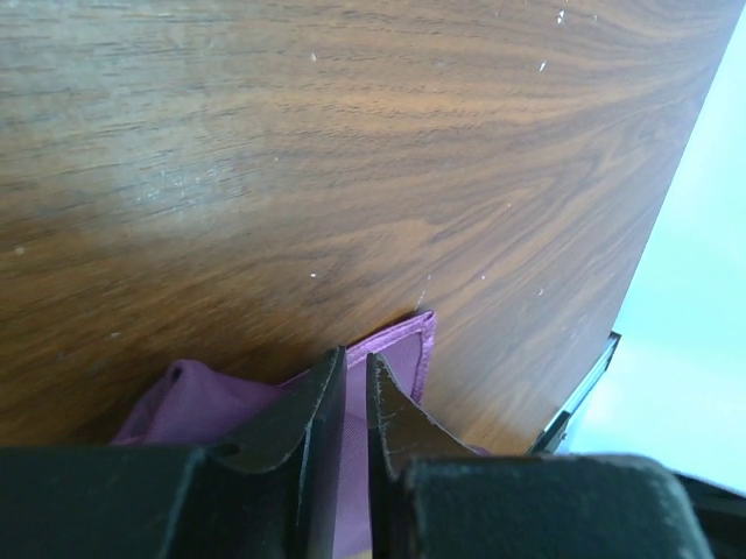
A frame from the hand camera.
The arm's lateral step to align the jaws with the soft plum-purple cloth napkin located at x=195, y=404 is 3 cm to the left.
